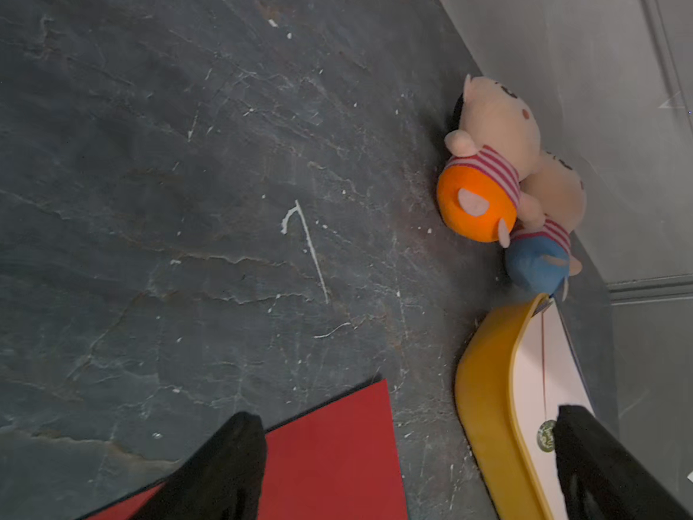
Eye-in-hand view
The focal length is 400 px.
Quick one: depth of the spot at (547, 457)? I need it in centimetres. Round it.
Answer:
39 cm
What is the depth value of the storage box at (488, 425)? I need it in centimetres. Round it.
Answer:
33 cm
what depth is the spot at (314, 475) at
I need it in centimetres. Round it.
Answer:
26 cm
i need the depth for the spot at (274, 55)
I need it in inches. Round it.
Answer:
11 in
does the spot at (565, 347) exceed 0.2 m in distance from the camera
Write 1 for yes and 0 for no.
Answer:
1
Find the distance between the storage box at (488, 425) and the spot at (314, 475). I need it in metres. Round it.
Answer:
0.15 m
